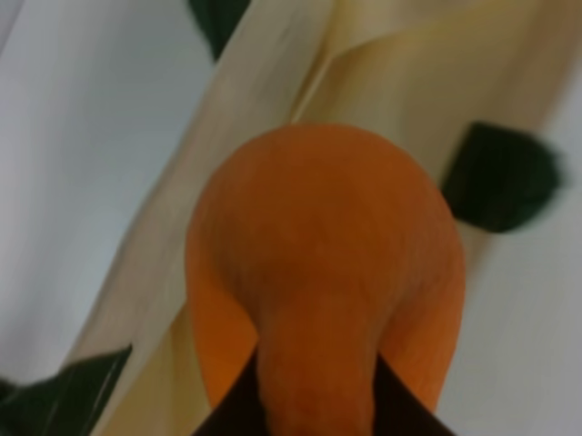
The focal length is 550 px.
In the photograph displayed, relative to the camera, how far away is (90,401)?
0.285ft

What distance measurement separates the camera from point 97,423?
0.090m

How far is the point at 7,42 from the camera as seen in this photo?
0.447 meters

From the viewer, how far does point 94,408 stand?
3.44 inches

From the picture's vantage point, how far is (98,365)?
9.7 centimetres

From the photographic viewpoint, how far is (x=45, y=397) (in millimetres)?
89

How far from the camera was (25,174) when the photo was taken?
1.420ft

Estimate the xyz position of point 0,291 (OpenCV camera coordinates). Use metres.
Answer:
(-0.228, 0.056, 0.436)

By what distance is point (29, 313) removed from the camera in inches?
16.71

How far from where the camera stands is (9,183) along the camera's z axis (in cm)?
43.9
